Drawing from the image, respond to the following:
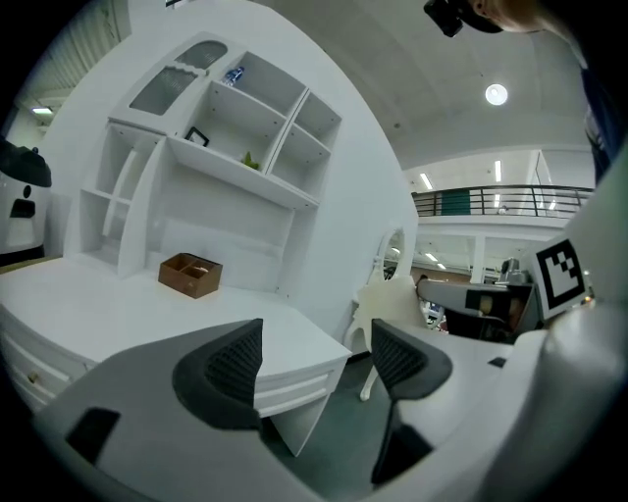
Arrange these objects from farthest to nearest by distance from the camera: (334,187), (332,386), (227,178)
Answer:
(334,187), (227,178), (332,386)

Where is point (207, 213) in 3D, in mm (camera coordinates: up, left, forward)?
(182, 533, 628)

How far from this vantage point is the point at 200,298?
435mm

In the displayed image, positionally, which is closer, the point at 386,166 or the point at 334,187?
the point at 334,187

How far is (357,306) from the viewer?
1.330 m

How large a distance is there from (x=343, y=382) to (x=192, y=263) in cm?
144.6

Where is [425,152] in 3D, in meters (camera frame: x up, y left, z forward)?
(3.082, -3.455, 3.528)

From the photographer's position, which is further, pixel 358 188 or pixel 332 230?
pixel 358 188

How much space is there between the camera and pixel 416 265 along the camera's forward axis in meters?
5.570

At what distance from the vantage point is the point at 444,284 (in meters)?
0.129

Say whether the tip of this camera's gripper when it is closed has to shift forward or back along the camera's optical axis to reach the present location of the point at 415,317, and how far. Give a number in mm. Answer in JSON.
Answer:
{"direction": "forward", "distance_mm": 40}

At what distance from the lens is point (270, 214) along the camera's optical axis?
818mm

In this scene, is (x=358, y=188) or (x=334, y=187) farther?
(x=358, y=188)

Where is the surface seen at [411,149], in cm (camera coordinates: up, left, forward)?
(333.1, -317.2, 383.3)

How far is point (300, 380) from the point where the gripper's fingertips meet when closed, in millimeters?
320

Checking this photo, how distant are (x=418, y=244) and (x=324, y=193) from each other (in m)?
5.405

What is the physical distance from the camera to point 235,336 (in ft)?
0.198

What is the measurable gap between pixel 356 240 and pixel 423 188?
5254mm

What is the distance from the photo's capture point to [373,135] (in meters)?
1.278

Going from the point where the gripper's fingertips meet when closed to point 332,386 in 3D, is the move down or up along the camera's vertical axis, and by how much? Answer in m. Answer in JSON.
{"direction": "down", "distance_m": 0.377}

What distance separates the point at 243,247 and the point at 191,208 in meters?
0.331

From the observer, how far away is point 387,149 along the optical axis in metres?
1.438

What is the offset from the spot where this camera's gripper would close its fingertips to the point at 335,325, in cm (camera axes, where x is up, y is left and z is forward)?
(-58.7, -15.9, 106.9)

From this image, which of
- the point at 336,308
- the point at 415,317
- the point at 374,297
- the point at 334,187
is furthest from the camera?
the point at 336,308

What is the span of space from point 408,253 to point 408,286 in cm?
208.7

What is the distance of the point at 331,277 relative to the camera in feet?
3.568

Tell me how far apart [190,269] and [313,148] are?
81.4 centimetres
